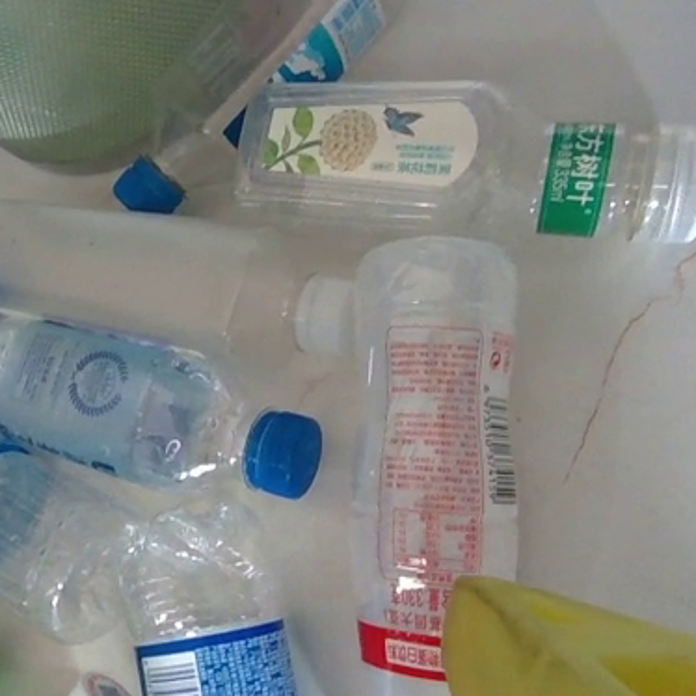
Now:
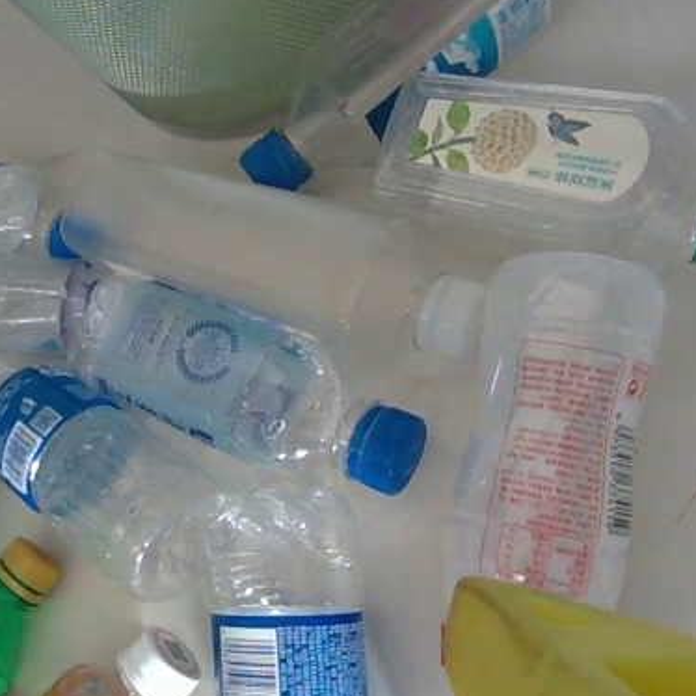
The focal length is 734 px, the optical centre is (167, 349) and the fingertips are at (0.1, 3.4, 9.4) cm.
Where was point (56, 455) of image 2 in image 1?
out of view
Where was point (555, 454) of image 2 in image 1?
[432, 434]
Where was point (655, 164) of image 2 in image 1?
[486, 145]
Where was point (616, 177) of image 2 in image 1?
[452, 161]
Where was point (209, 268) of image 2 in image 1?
[94, 300]
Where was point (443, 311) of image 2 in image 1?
[318, 311]
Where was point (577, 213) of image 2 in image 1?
[423, 199]
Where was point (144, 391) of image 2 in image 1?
[43, 431]
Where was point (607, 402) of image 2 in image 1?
[473, 377]
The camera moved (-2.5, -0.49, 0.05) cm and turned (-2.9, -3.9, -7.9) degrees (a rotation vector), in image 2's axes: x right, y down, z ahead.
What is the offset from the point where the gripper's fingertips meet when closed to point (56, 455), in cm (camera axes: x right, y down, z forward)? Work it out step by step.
Match in image 1: out of view, so can't triangulate
Depth by eye: about 32.0 cm
Right of the camera = (x - centre x) * depth / focal length = (56 - 167) * 32.0 / 734 = -4.8 cm
Down from the camera = (y - centre y) * depth / focal length = (455 - 349) * 32.0 / 734 = 4.6 cm
Offset = (right, down, depth) - fingertips = (-4.8, 4.6, 32.0) - (0.1, 3.4, 9.4) = (-4.9, 1.2, 22.6) cm
Between the fingers? no
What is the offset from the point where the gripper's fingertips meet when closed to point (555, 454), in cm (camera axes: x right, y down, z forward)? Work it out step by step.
Match in image 1: (432, 434)
Lens distortion: small
With the camera's turn undone = (432, 434) rotated by (2.9, 3.9, 7.9) degrees = (476, 438)
Parallax in x = 476 - 555 = -79 px
Pixels from centre = 476 - 167 = 309 px
Depth = (focal length * move right - pixels from centre * move ahead) / parallax = (734 * (-2.5) - 309 * 0.05) / (-79) = (-1835 - 15.45) / (-79) = -1850.45 / (-79) = 23.4 cm
Right of the camera = (x - centre x) * depth / focal length = (555 - 167) * 23.4 / 734 = 12.4 cm
Down from the camera = (y - centre y) * depth / focal length = (454 - 349) * 23.4 / 734 = 3.3 cm
Offset = (right, down, depth) - fingertips = (12.4, 3.3, 23.4) - (0.1, 3.4, 9.4) = (12.3, -0.1, 14.0) cm
Between the fingers? no
